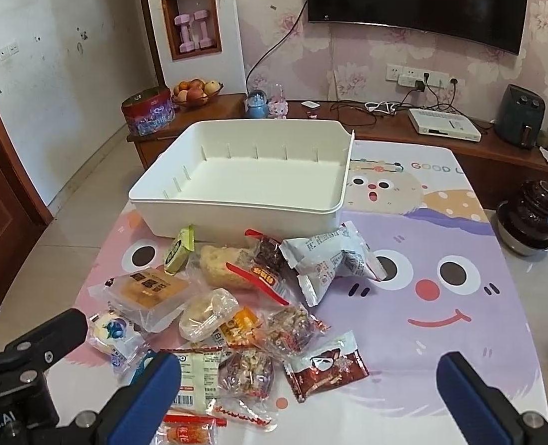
Input: What is the distance between the camera and pixel (380,419) (cm)? Just the number.
Output: 24.2
Input: At which pixel can you see a grey-white bag, and how far away, in cm?
Output: (333,261), 32.3 centimeters
Input: The cartoon-face cloth at (433,301) is less than 60 centimeters from camera, true?
Output: Yes
